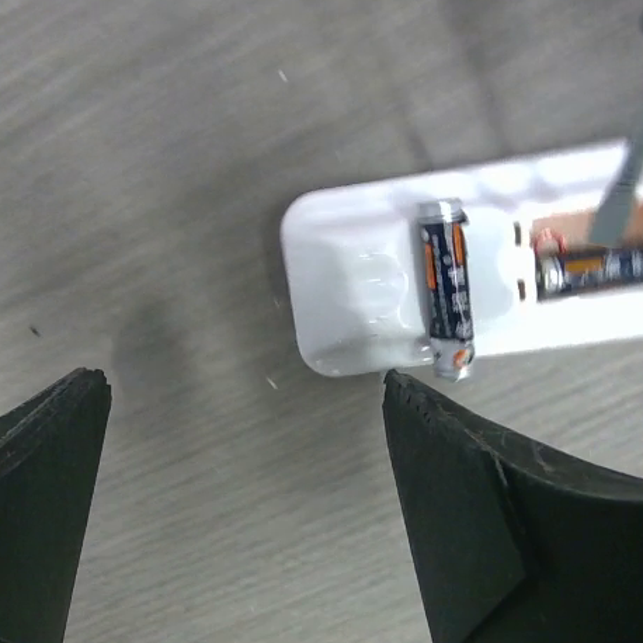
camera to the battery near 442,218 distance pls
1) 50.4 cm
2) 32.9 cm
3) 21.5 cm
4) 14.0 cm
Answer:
4)
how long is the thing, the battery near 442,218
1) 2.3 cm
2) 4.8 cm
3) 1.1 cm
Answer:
2)
